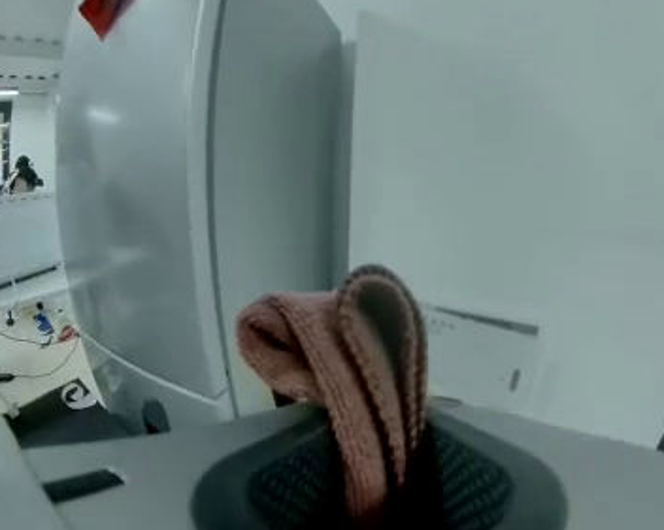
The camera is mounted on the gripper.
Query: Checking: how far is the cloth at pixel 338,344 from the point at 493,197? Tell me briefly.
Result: roughly 0.455 m
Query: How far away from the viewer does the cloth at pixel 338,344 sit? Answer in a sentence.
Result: The camera is 0.085 m from the cloth at pixel 338,344.
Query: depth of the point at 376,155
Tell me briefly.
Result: About 0.527 m.
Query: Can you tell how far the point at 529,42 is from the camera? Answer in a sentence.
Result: The depth is 0.319 m.
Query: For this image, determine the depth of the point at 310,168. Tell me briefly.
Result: Looks like 0.683 m.
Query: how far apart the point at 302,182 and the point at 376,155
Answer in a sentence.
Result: I'd say 0.202 m.
